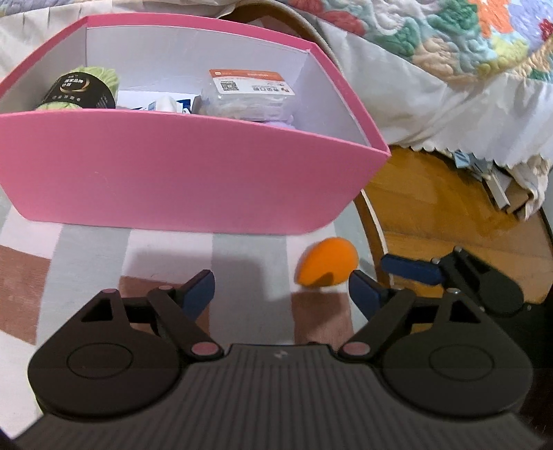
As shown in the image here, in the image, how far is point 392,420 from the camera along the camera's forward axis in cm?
3.5

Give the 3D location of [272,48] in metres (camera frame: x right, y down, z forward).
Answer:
(-0.007, -0.195, 0.260)

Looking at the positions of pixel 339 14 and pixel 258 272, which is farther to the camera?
pixel 339 14

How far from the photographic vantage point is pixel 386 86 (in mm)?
295

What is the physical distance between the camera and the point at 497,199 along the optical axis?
0.519 metres

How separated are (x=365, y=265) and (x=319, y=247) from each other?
0.073m

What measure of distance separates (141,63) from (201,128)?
0.736 ft

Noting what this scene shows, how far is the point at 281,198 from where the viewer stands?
17.8 centimetres

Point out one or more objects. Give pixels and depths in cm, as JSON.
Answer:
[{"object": "orange sponge", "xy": [325, 263], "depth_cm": 19.3}, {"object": "checked rug", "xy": [242, 255], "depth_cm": 20.4}, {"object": "pink box", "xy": [187, 173], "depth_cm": 14.1}]

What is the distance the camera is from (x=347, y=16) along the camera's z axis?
0.238 metres

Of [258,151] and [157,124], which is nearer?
[157,124]

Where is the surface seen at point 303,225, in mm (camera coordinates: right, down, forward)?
(21, 10, 218)

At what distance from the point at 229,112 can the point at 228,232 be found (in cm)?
11.0

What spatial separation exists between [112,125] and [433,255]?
368 millimetres

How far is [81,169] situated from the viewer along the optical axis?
11.6 cm

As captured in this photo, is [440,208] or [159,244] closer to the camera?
[159,244]

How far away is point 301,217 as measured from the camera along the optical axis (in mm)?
206

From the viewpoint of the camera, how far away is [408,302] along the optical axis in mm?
78
